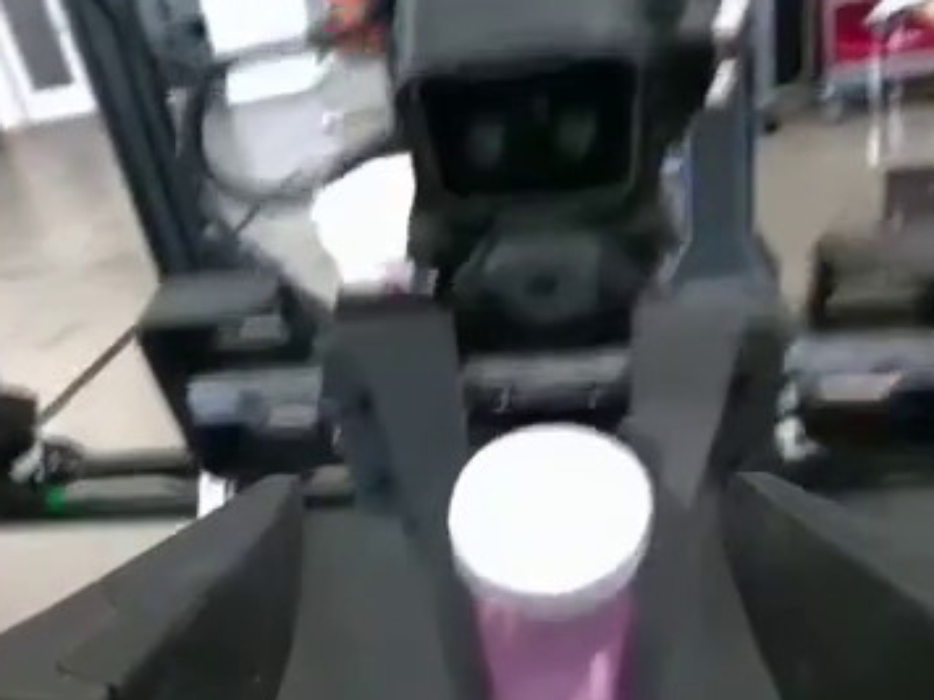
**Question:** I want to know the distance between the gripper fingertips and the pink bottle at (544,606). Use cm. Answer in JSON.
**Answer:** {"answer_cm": 1.4}

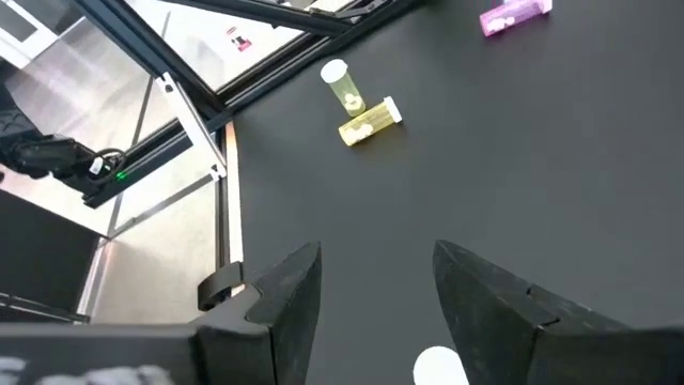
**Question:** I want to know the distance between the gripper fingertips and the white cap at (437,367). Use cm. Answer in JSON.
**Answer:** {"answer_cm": 10.0}

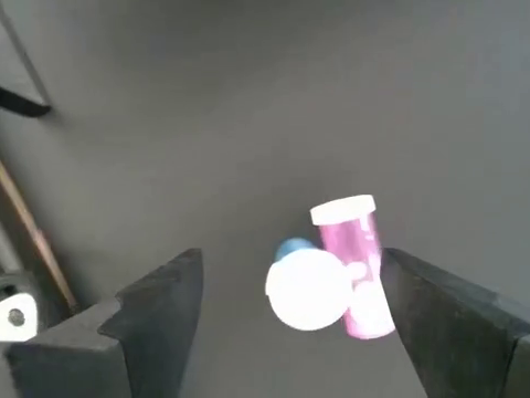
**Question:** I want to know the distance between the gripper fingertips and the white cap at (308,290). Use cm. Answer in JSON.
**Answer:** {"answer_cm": 1.5}

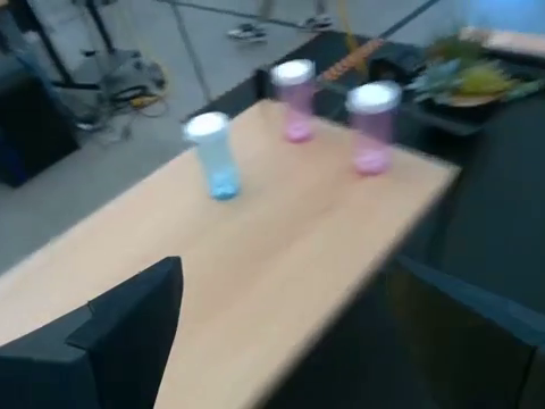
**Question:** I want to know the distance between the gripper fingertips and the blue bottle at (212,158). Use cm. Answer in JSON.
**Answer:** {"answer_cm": 15.7}

